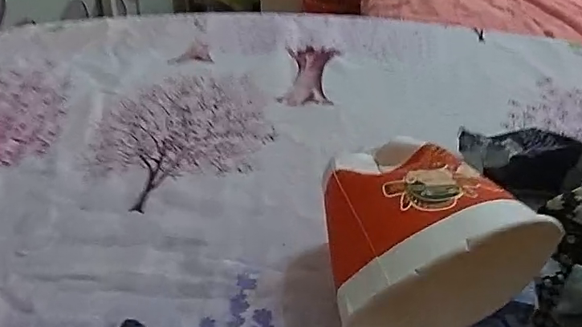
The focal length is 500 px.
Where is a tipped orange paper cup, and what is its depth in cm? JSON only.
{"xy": [424, 252], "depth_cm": 15.7}
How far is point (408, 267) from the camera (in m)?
0.156
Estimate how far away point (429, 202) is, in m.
0.173
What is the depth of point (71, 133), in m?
0.300
